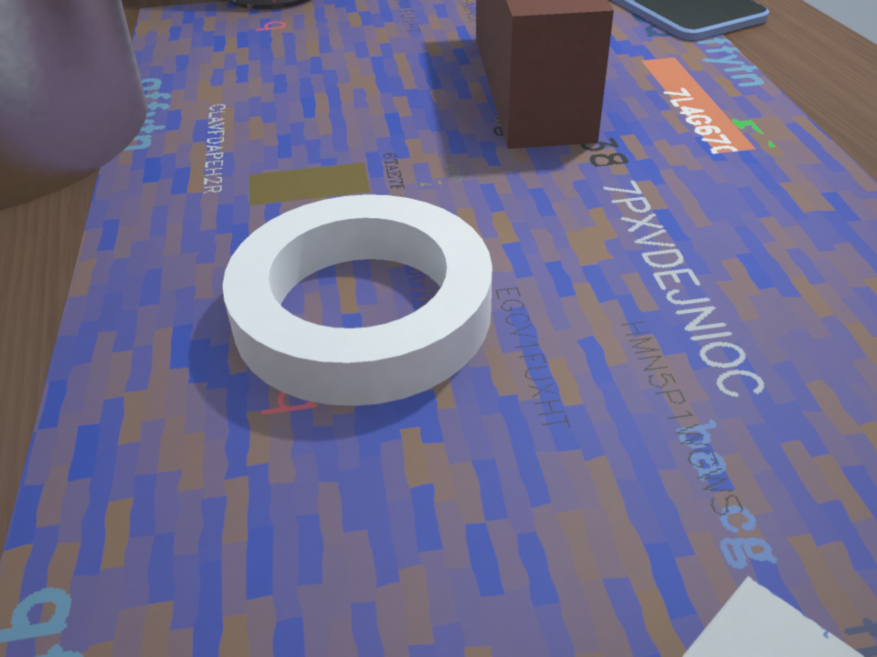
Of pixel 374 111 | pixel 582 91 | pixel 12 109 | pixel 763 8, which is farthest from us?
pixel 763 8

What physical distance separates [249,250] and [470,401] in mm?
121

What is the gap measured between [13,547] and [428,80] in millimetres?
373

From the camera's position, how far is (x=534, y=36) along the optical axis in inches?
16.90

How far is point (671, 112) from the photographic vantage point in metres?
0.499

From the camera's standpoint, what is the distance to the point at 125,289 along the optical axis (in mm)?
386

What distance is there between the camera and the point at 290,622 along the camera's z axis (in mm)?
261

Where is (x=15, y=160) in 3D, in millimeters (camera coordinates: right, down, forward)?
(-217, -87, 428)

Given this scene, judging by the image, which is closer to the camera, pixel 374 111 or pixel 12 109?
pixel 12 109

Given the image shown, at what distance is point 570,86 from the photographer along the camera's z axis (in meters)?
0.450

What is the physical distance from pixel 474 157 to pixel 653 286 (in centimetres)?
14.0

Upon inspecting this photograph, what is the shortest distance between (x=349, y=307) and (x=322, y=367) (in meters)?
0.063

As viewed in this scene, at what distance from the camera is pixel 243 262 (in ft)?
1.182

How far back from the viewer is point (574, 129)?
467 millimetres

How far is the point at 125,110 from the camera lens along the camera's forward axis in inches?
18.82

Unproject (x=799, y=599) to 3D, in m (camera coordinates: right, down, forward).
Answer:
(0.114, 0.086, 0.263)

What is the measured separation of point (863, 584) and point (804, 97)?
344mm

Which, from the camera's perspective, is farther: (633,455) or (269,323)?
(269,323)

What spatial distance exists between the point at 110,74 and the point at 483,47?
231 millimetres

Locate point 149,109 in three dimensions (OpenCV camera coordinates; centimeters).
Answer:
(-18.0, -13.7, 51.8)

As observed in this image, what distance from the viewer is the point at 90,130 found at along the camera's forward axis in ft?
1.487

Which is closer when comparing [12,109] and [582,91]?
[12,109]

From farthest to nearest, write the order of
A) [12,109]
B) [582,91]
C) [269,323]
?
1. [582,91]
2. [12,109]
3. [269,323]
